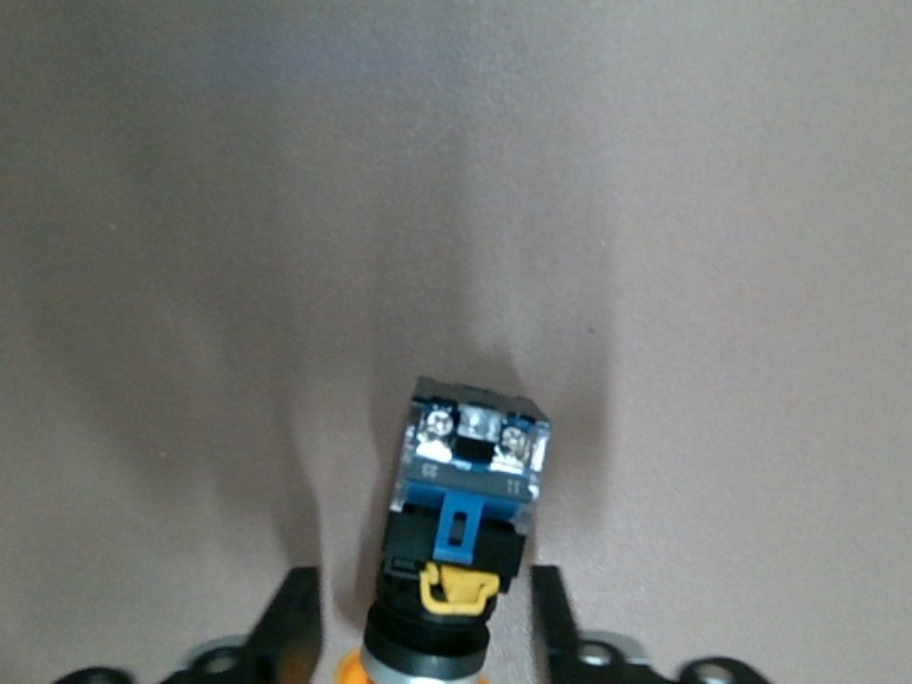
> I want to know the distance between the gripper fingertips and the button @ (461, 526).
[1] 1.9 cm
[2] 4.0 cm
2
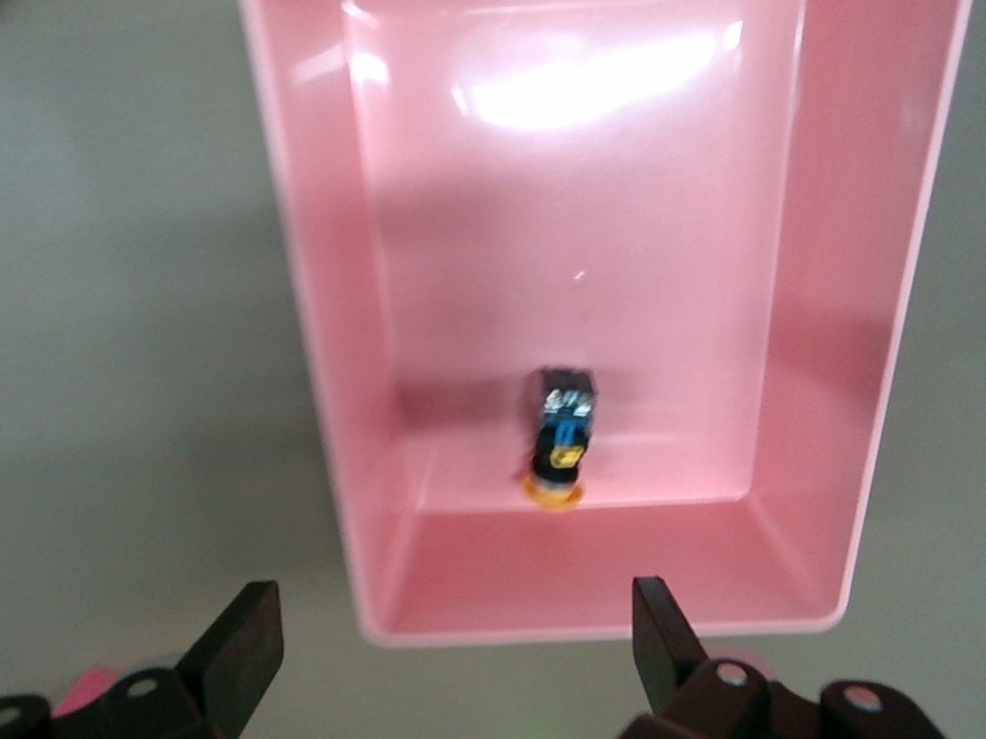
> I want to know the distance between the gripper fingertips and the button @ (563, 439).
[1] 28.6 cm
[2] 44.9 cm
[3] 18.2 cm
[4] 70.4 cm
3
